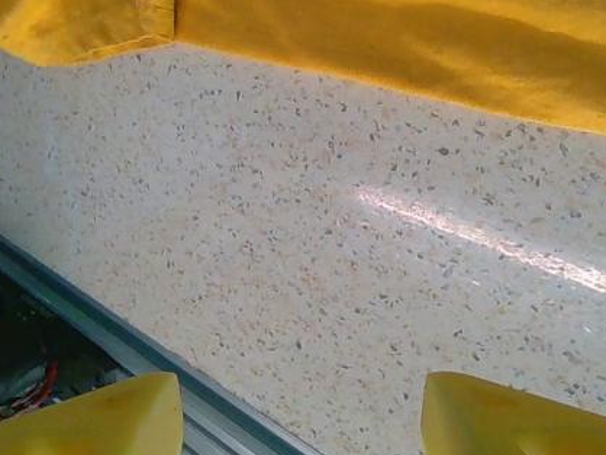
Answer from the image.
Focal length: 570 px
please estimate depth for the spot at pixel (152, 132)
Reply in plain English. 314 millimeters from the camera.
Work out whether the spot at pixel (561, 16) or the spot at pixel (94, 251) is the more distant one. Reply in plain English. The spot at pixel (94, 251) is further away.
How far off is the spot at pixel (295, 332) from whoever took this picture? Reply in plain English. Close to 301 millimeters.
